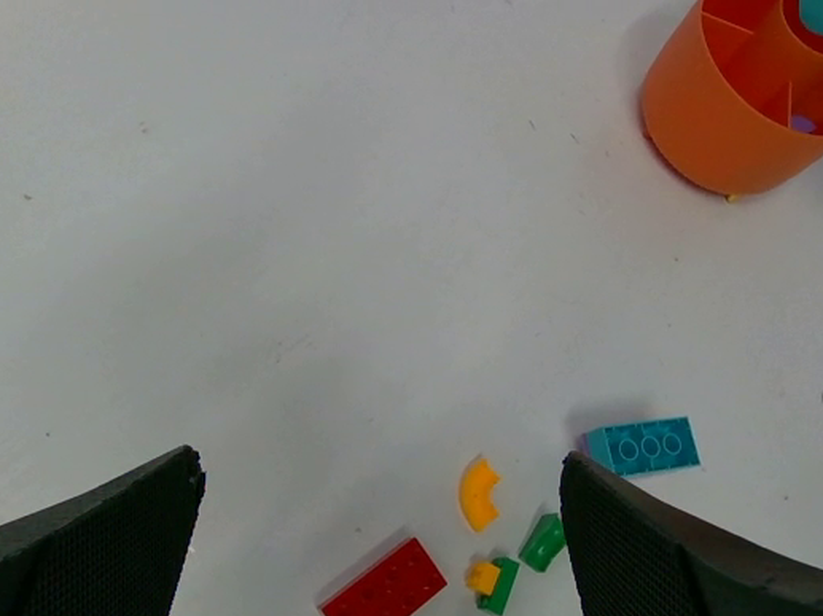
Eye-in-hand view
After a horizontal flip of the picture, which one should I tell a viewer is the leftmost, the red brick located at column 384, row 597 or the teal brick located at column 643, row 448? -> the teal brick
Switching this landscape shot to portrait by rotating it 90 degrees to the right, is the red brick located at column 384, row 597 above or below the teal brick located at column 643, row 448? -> above
